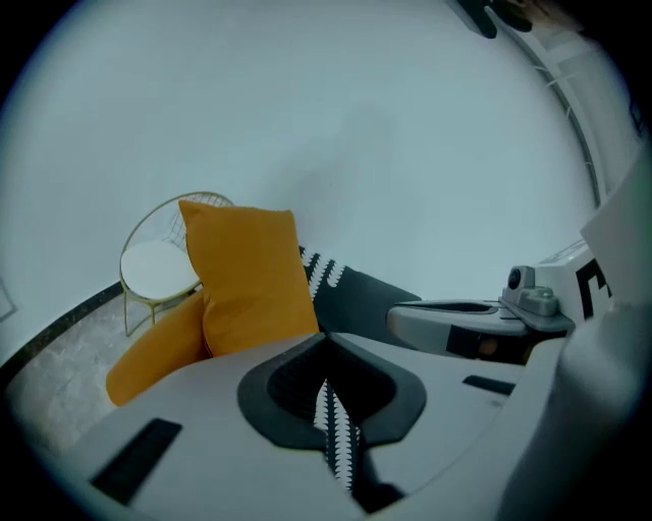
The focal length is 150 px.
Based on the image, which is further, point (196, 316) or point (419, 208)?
point (419, 208)

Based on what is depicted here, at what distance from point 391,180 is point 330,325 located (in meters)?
0.668

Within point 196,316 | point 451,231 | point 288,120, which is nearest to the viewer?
point 196,316

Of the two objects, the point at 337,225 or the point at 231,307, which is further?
the point at 337,225

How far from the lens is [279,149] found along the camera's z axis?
1.735 feet

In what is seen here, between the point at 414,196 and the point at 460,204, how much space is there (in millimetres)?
258

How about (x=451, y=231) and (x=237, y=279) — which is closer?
(x=237, y=279)

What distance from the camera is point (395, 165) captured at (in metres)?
0.531

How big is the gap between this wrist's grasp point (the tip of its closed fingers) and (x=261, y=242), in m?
0.327

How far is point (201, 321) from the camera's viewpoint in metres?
0.298

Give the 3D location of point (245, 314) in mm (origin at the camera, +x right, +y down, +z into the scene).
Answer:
(-183, 128, 319)

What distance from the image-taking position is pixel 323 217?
616 mm

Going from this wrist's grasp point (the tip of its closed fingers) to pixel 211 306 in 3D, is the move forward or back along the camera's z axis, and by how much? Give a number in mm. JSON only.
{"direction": "forward", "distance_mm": 179}

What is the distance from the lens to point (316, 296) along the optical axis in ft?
2.048

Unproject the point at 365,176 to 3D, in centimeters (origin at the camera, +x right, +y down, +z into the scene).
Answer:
(15.9, -32.9, 55.5)

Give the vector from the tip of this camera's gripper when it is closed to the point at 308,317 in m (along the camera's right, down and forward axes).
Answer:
(-0.065, 0.147, 0.391)

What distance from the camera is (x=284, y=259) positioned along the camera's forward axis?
43.1 centimetres

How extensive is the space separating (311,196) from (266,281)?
39.3 centimetres

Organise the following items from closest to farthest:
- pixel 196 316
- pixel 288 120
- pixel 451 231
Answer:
pixel 196 316 → pixel 288 120 → pixel 451 231

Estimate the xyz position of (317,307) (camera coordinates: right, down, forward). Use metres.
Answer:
(-0.033, 0.206, 0.633)

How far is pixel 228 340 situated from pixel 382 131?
85.1 cm

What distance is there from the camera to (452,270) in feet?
2.117

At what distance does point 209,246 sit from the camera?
0.962ft

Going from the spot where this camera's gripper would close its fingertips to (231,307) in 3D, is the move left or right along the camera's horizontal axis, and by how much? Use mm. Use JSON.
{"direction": "left", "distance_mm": 216}

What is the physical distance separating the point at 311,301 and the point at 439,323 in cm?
48.3

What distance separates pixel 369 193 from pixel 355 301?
45.3 cm

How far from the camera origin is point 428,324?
9.1 cm
